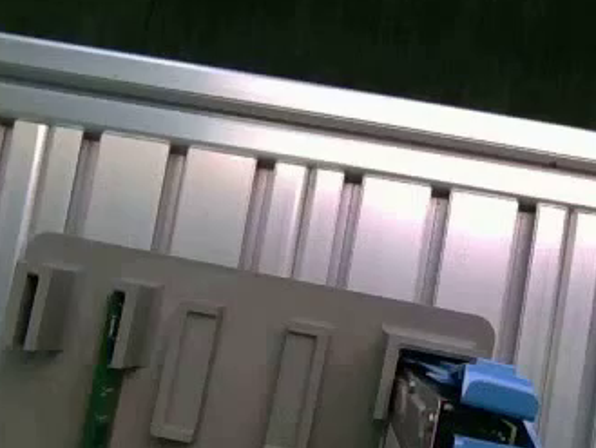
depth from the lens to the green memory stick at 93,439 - 302 millimetres
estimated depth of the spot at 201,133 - 342 millimetres
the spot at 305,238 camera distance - 334 millimetres
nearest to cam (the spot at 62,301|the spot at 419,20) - the spot at 62,301
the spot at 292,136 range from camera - 339 millimetres
